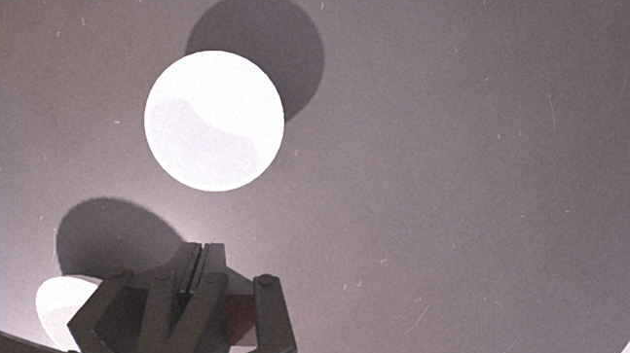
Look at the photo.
fingers-to-bowl located at (213,121) vertical offset, tool frame	up 3 centimetres
the point at (469,188) L/R of the fingertips	right
the point at (129,107) forward distance from tips along the tool axis	13 centimetres
side offset from the fingertips to the point at (129,107)	left 9 centimetres
